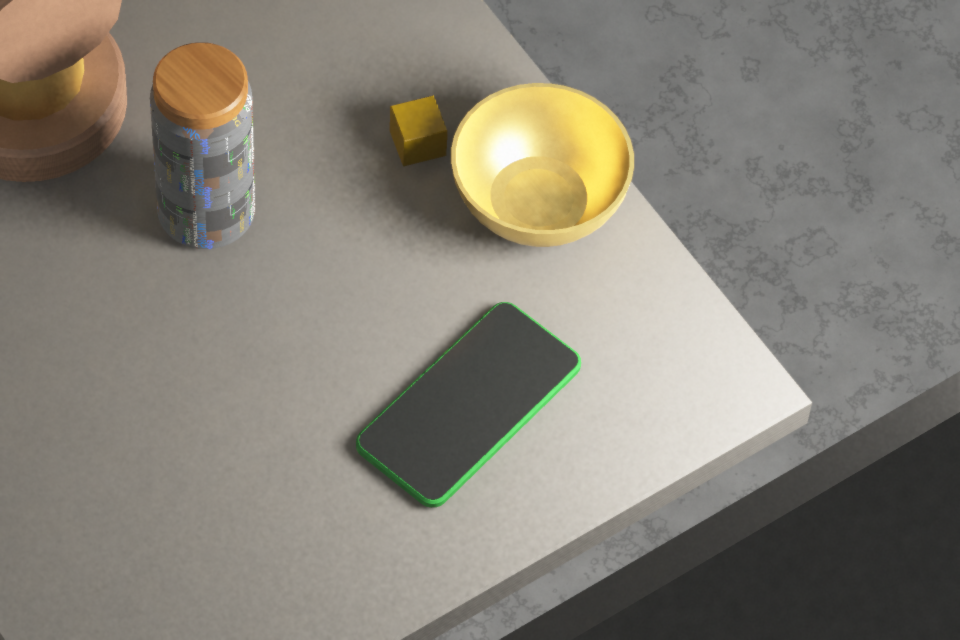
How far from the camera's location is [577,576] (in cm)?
307.8

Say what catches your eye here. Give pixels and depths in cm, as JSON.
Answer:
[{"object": "jar", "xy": [203, 145], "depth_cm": 217.6}, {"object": "bowl", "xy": [542, 163], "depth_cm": 232.4}]

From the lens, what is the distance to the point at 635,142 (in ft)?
10.912

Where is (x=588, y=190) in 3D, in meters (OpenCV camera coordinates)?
(0.072, -0.085, 2.312)

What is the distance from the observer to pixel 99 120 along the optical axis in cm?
229.2

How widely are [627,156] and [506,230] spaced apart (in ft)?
0.324

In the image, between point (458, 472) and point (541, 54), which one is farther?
point (541, 54)

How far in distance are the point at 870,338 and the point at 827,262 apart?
0.089m

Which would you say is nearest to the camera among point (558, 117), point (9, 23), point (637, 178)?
point (9, 23)

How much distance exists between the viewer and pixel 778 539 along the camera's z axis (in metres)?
1.849

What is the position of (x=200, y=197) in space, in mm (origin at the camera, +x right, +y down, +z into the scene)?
(-177, -78, 2225)

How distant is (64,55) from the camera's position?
221.9 centimetres

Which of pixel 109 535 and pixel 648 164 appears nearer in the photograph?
pixel 109 535

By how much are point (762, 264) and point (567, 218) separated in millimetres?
978

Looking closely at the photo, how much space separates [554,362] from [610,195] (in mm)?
127

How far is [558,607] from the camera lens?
179.2 cm

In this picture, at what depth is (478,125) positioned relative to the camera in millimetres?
2300

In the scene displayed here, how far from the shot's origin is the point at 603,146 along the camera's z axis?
7.570ft
